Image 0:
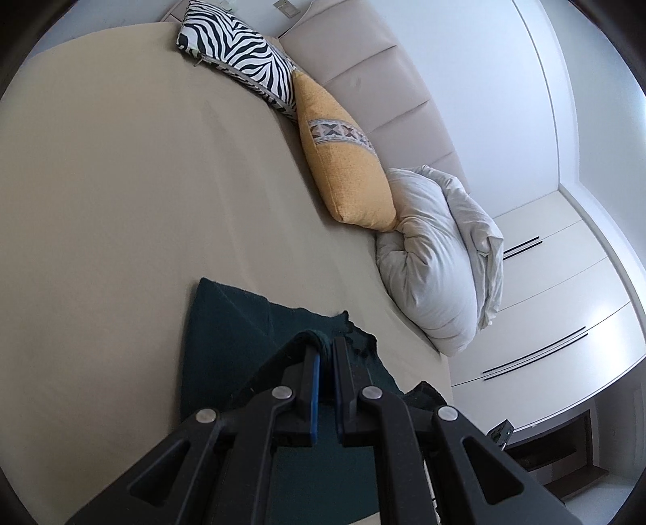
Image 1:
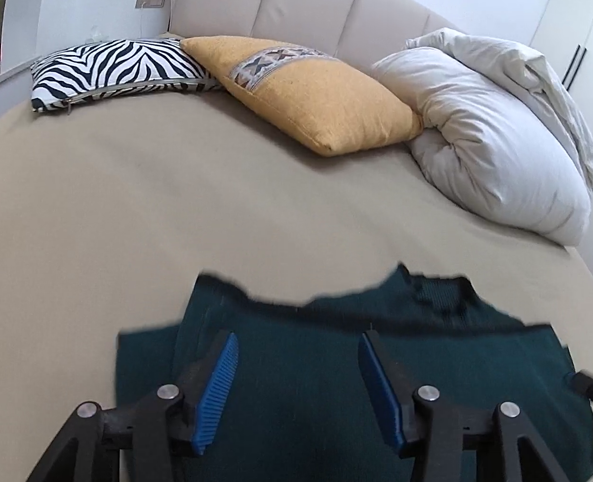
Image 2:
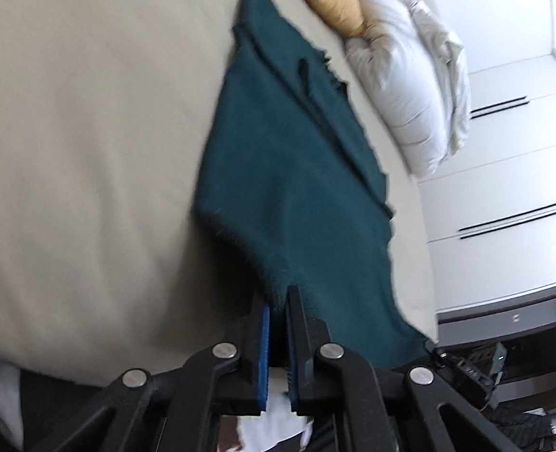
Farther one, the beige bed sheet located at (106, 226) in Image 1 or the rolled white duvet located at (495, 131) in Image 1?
I think the rolled white duvet.
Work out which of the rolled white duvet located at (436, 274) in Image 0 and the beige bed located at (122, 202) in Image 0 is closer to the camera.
The beige bed is nearer the lens.
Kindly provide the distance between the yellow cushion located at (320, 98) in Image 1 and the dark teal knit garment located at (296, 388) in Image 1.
Best guess: 0.358 m.
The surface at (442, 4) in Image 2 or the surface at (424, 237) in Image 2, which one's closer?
The surface at (424, 237) in Image 2 is nearer.
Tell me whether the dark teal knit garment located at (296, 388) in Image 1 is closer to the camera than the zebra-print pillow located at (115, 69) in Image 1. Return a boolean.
true
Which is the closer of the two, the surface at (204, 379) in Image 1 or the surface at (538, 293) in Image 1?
That's the surface at (204, 379) in Image 1.
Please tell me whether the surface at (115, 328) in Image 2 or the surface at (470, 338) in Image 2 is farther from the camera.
The surface at (470, 338) in Image 2.
